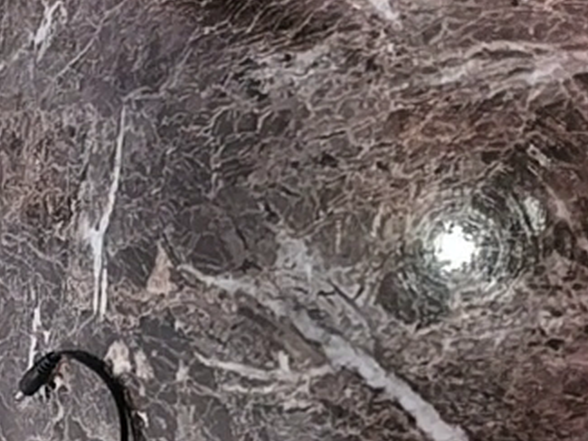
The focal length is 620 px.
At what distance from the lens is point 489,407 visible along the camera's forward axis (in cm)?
10.6

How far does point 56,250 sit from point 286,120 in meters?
0.124

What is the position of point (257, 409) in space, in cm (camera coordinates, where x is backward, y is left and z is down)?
(-14.6, 0.9, 4.6)

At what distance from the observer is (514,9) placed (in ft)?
0.362

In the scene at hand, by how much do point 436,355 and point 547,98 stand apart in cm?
5.3

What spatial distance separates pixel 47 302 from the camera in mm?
230

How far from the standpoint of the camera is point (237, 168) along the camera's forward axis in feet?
0.521

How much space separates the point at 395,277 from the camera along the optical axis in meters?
0.124

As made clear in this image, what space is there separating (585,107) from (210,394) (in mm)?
115

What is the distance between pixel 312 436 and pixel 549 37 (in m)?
0.098

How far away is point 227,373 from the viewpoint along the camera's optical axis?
0.155 m

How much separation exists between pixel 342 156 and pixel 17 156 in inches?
7.44

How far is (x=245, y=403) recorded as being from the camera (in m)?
0.149

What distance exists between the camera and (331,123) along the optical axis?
0.139 m

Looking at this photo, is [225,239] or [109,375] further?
[109,375]

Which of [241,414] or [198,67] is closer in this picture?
[241,414]

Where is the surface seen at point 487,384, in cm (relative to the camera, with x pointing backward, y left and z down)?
(-10.7, -3.6, 2.9)

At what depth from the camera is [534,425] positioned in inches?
3.92

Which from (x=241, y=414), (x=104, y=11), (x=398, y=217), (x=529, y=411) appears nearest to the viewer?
(x=529, y=411)

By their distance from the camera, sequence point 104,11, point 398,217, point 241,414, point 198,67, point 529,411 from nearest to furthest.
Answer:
point 529,411 < point 398,217 < point 241,414 < point 198,67 < point 104,11

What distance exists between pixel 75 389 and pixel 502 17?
185 mm

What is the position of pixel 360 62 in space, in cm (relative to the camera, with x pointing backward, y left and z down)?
(-13.5, -1.5, -3.5)

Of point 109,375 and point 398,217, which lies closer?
point 398,217
